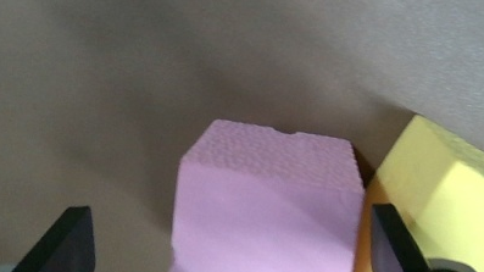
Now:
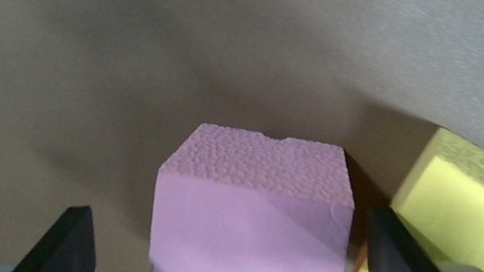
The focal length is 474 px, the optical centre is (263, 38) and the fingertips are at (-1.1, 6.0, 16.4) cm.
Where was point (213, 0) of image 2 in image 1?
out of view
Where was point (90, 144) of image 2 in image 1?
[105, 136]
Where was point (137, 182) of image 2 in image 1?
[153, 173]
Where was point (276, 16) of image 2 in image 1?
[265, 6]
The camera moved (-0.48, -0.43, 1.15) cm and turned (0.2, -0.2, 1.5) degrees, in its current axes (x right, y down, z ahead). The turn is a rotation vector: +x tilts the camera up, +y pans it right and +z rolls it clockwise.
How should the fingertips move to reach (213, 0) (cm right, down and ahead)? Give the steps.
Match in image 1: out of view, so can't triangulate
Estimated depth ≈ 19.4 cm
Right of the camera = (x - centre x) · depth / focal length = (213 - 263) · 19.4 / 474 = -2.0 cm
Down from the camera = (y - centre y) · depth / focal length = (0 - 38) · 19.4 / 474 = -1.6 cm
From the fingertips = (right, down, depth) - fingertips = (-2.0, -1.6, 19.4) - (-1.1, 6.0, 16.4) = (-0.9, -7.6, 3.0) cm
Between the fingers? no
